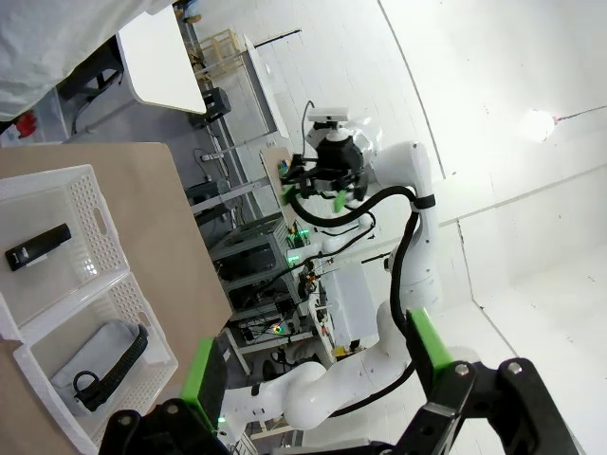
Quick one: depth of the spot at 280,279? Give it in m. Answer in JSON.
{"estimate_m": 3.01}
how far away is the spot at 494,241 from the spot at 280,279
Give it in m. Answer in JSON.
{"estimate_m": 2.97}
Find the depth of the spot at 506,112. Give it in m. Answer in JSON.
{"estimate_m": 3.62}
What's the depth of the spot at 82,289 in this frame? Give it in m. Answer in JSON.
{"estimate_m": 0.50}
